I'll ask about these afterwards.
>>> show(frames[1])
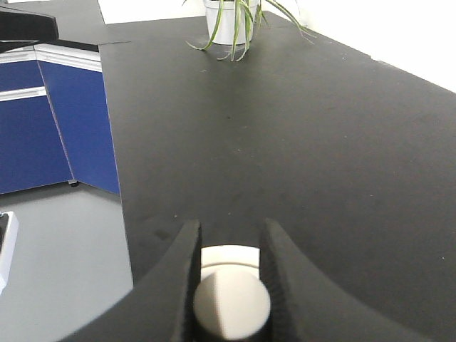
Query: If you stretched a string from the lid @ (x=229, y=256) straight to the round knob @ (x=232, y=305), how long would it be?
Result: roughly 49 mm
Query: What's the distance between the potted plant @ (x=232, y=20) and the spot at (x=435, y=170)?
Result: roughly 731 mm
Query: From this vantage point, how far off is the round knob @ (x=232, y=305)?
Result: roughly 90 mm
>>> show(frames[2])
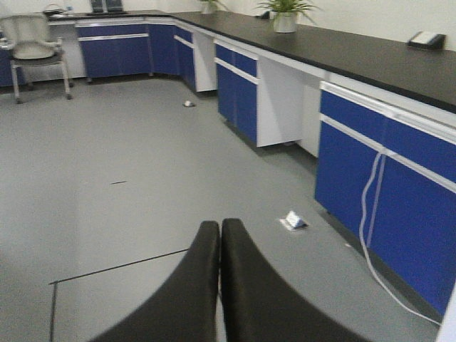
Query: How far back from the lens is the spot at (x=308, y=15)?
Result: roughly 2588 mm
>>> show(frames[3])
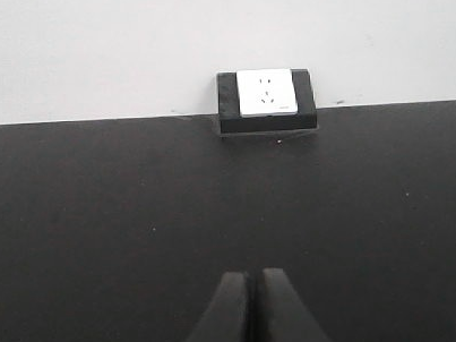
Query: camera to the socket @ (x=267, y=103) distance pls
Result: roughly 826 mm
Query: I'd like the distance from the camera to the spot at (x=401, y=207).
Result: roughly 614 mm
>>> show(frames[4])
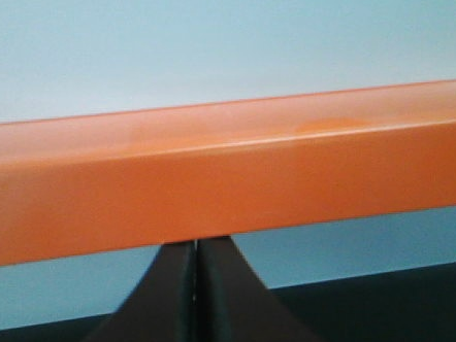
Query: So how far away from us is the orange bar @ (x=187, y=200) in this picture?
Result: roughly 105 mm
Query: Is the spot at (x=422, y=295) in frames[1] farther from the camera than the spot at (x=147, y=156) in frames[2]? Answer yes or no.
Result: no
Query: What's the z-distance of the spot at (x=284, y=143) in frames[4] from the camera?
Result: roughly 106 mm
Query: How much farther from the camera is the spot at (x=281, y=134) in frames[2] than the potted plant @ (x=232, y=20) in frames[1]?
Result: 1309 mm
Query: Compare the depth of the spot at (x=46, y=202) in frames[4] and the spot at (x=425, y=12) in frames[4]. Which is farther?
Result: the spot at (x=425, y=12) in frames[4]
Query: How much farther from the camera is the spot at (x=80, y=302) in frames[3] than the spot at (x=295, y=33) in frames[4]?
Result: 371 mm
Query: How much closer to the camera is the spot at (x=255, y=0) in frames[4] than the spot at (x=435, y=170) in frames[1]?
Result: 443 mm
